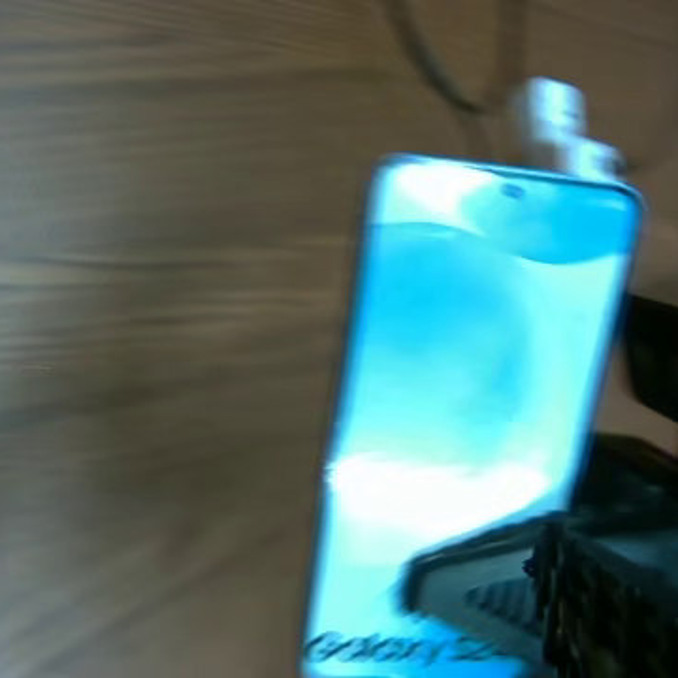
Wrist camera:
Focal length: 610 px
Please check if the fingers are aligned to the phone within 35 mm. Return JSON. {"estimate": false}
Looking down the gripper's axis, how far ahead of the tips is the phone, in millimetres? No need to be exact. Return JSON. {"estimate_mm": 72}
